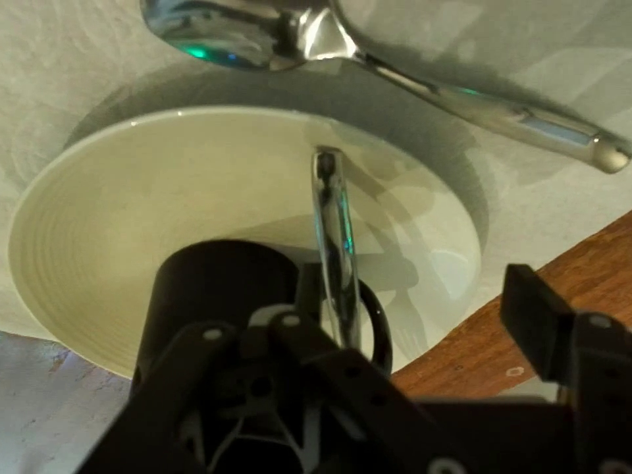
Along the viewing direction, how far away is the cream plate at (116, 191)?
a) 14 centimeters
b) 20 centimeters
b
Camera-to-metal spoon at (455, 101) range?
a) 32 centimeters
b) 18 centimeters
b
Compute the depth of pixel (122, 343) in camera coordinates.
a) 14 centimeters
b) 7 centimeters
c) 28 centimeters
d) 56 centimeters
c
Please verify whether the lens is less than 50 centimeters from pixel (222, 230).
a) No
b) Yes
b
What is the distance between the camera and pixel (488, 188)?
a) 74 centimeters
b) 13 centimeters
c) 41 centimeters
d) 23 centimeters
d
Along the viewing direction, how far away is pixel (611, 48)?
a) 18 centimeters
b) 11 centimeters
a
